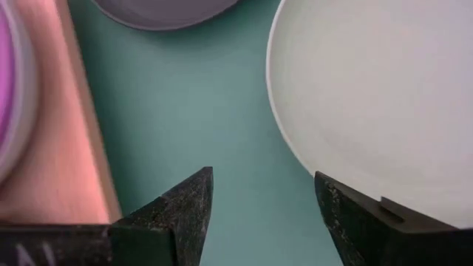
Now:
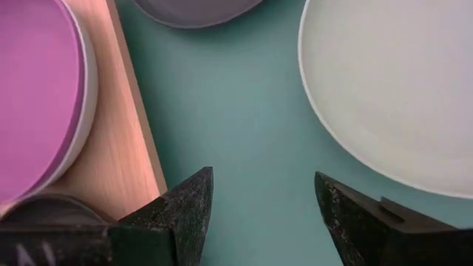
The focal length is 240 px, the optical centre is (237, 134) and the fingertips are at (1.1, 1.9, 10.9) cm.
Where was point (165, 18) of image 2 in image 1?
[129, 19]
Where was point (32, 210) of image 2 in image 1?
out of view
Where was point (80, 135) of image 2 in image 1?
[15, 146]
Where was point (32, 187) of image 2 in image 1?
out of view
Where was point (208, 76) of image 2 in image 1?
[172, 81]
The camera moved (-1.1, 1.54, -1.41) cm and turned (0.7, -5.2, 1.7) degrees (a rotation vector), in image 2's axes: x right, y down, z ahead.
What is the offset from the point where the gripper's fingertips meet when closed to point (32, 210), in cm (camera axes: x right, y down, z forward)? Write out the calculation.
Same point in image 1: out of view, so can't triangulate
Depth ≈ 21.0 cm
Right of the camera ≈ -18.2 cm
Down from the camera ≈ 6.7 cm
Offset = (right, down, depth) - fingertips = (-18.2, 6.7, 21.0) - (1.1, 1.9, 10.9) = (-19.3, 4.8, 10.1) cm
Is that point where the fingertips would close? no
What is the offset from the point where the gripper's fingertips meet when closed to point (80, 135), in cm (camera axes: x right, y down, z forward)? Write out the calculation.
Same point in image 1: (15, 146)
Lens distortion: small
Corrected for the turn = (15, 146) rotated by (-0.7, 5.2, -1.7) degrees = (53, 154)
Shift in x = 53 - 80 = -27 px
Pixels from centre = 53 - 237 = -184 px
Depth = (focal length · move right - pixels from centre · move ahead) / shift = (240 · (-1.1) - (-184) · (-1.41)) / (-27) = (-264 - 259.44) / (-27) = -523.44 / (-27) = 19.4 cm
Right of the camera = (x - centre x) · depth / focal length = (80 - 237) · 19.4 / 240 = -12.7 cm
Down from the camera = (y - centre y) · depth / focal length = (135 - 134) · 19.4 / 240 = 0.1 cm
Offset = (right, down, depth) - fingertips = (-12.7, 0.1, 19.4) - (1.1, 1.9, 10.9) = (-13.8, -1.8, 8.5) cm
Is that point where the fingertips would close? no
